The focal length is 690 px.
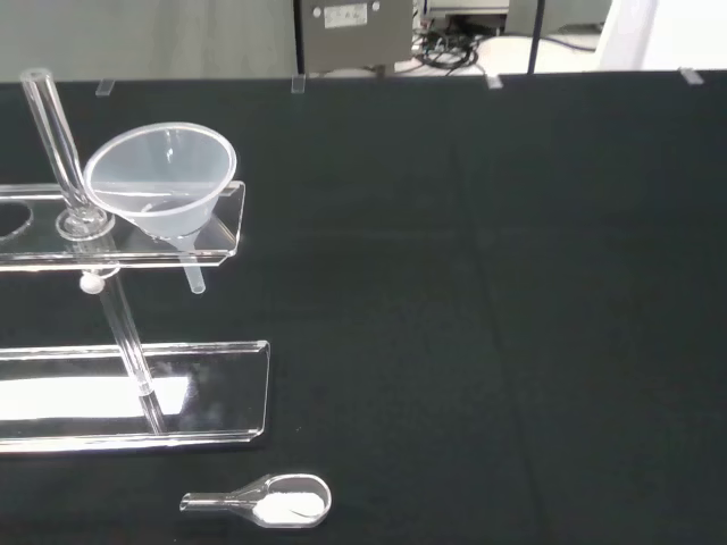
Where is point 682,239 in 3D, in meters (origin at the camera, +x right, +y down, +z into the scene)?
(0.330, -0.037, 0.732)

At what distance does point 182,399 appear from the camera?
0.572 m

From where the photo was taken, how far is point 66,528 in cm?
49.2

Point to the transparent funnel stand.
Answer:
[136,385]

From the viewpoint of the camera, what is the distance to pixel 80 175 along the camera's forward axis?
0.429 metres

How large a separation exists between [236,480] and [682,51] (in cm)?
159.7

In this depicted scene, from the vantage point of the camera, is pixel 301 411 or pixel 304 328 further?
pixel 304 328

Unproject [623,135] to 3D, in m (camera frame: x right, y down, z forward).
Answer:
(0.321, -0.174, 0.878)

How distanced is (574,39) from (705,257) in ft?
6.072

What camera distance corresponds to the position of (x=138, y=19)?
1486 millimetres

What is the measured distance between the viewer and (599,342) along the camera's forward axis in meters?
0.626

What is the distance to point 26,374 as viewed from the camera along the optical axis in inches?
23.23

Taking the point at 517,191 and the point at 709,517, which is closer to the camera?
the point at 709,517

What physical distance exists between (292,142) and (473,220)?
0.834 ft

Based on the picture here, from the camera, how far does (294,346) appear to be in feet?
2.021

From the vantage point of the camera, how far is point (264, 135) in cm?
86.5

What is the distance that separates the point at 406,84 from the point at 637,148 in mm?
317

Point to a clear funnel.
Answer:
[160, 177]

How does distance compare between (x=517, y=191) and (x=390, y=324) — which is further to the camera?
(x=517, y=191)
